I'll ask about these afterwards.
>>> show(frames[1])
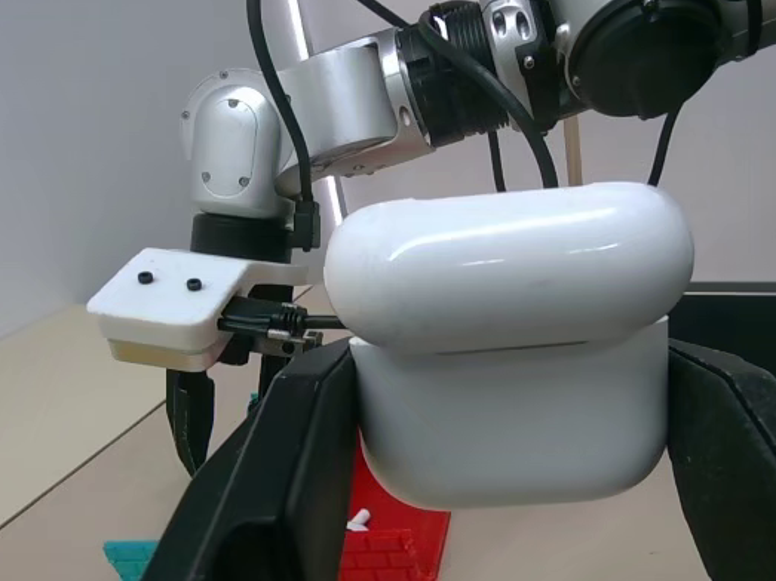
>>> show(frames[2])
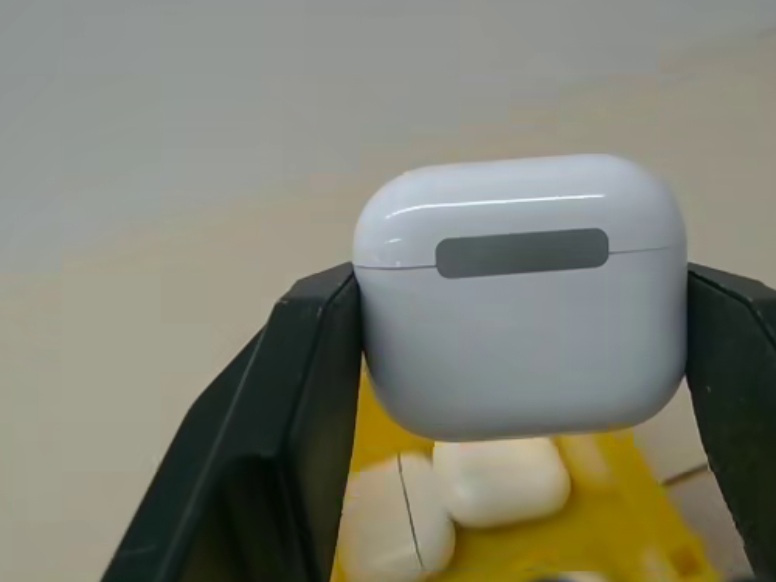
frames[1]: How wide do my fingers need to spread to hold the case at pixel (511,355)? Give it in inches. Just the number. 1.9
